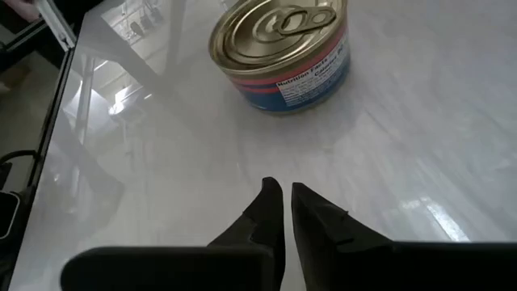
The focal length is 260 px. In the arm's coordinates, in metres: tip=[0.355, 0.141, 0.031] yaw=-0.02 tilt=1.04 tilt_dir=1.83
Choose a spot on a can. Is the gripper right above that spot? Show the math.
Can: at (279, 48)
Where the gripper would land: (306, 212)
Offset right in the image ≈ 0.006 m, ignoring height (the point only appears left of the landing spot because of the viewpoint)
Offset up in the image ≈ 0.072 m
Image right, in the arm's axes = (cos(yaw), sin(yaw)) = (cos(-0.02), sin(-0.02)) = (1.000, -0.020)
Image up, in the arm's axes = (-sin(yaw), cos(yaw)) = (0.020, 1.000)
Move = offset right * image right + offset up * image up = 0.006 * (1.000, -0.020) + 0.072 * (0.020, 1.000) = (0.007, 0.072) m
Goal = tip + move = (0.355, 0.141) + (0.007, 0.072) = (0.362, 0.213) m
Length of the move = sqrt(0.007^2 + 0.072^2) = 0.072 m
Lined up (within 0.02 m)? 0.072 >= 0.02, so no
